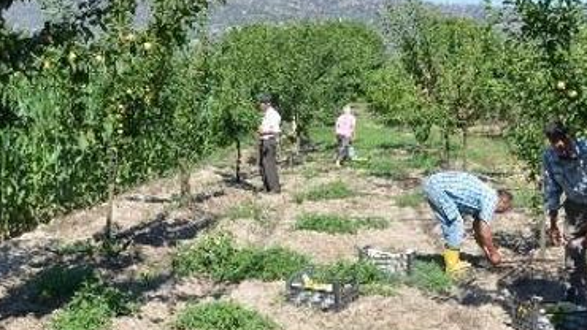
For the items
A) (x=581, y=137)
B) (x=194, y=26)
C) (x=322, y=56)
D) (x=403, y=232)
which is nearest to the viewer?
(x=581, y=137)

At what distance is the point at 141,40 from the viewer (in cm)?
935

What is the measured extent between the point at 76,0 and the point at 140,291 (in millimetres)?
3091

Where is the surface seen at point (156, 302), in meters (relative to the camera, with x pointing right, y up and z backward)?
(-1.38, -1.38, -9.90)

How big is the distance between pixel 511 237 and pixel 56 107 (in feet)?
21.4

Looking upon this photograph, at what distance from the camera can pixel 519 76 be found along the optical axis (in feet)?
30.3

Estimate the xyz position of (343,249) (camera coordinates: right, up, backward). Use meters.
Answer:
(0.64, -1.08, -12.43)

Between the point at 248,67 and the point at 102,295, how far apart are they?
14320 mm

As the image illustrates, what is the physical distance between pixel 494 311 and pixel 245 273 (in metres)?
2.86

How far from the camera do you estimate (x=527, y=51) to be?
939 cm

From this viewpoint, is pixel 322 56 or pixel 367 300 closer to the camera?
pixel 367 300

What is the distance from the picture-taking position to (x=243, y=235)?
13.6 metres

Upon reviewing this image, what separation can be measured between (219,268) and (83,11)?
12.9 ft

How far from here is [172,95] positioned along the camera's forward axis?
48.7ft

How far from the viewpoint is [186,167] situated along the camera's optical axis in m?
16.5

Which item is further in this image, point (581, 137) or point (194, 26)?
point (194, 26)

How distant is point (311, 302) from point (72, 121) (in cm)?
396

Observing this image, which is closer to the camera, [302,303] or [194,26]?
[302,303]

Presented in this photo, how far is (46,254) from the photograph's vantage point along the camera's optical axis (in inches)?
482

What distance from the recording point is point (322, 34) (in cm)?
3382

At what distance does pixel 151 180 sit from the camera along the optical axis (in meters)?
19.8

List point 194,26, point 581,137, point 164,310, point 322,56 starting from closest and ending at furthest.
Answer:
point 581,137 < point 164,310 < point 194,26 < point 322,56

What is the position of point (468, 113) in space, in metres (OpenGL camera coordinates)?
(3.31, 0.97, -18.25)
